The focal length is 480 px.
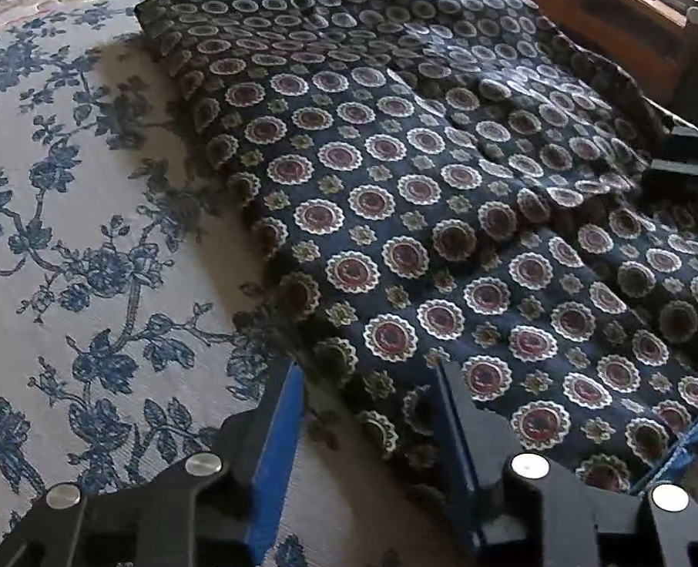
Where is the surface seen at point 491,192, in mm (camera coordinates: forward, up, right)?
(171, 34, 53)

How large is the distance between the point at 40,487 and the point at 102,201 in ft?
0.35

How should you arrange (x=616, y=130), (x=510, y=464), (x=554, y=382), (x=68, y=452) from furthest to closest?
(x=616, y=130), (x=554, y=382), (x=68, y=452), (x=510, y=464)

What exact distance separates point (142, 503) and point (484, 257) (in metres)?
0.13

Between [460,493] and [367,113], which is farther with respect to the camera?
[367,113]

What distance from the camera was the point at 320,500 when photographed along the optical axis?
0.11 m

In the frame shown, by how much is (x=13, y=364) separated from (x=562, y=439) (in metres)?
0.16

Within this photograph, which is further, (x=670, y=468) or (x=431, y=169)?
(x=431, y=169)

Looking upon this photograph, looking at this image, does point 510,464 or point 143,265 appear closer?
point 510,464

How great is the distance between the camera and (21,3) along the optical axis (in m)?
0.88

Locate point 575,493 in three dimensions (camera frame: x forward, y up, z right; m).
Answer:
(0.067, -0.035, 0.037)

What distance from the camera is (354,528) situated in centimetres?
11.0

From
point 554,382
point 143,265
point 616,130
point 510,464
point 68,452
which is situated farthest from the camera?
point 616,130

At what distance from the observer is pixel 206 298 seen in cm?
14.5

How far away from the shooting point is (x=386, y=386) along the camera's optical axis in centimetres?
12.5

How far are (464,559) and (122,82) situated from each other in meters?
0.26

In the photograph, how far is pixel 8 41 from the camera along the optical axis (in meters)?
0.24

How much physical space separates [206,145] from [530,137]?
144 millimetres

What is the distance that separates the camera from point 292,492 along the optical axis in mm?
113

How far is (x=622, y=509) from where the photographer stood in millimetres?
66

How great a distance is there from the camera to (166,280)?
14.7cm

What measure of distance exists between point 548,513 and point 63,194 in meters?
0.19

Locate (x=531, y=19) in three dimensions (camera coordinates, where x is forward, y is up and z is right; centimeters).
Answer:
(29.9, 19.6, 13.6)
